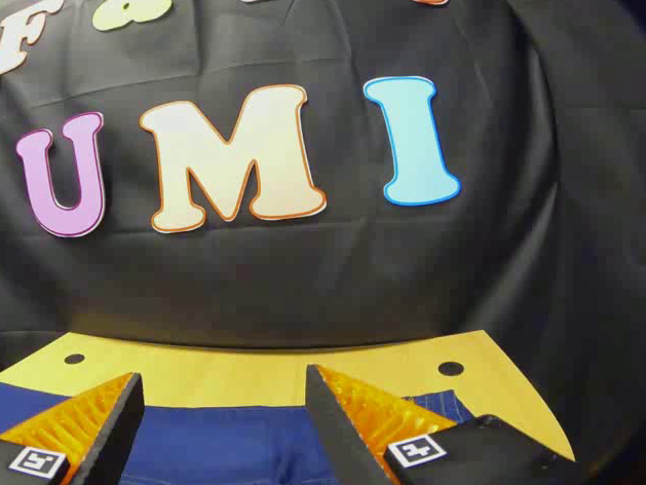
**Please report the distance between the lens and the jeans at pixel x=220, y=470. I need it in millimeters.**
325 millimeters

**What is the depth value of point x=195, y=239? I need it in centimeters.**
61.1 centimeters

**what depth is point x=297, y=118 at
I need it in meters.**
0.590 meters

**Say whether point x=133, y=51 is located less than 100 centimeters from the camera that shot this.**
yes

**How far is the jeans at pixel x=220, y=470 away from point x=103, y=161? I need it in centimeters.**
68.1 centimeters

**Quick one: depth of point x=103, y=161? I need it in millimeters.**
552 millimeters

